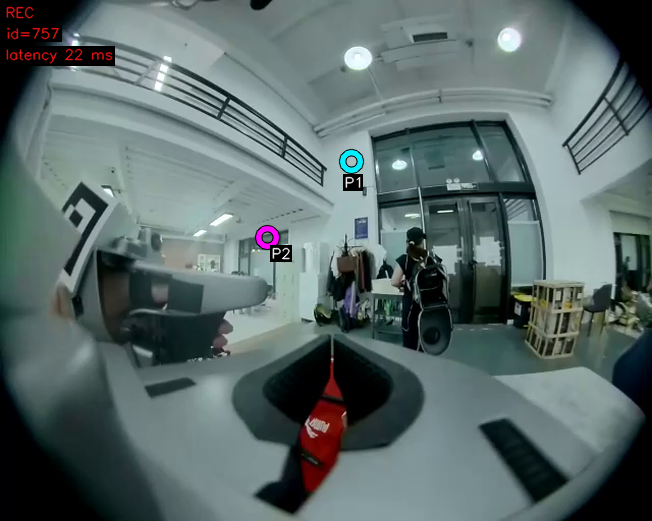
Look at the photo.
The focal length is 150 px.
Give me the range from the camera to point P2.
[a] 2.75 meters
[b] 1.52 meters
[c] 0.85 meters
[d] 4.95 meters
d
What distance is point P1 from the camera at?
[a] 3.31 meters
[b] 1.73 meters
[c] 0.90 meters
a
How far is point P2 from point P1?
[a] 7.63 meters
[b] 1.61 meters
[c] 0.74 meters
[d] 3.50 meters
d
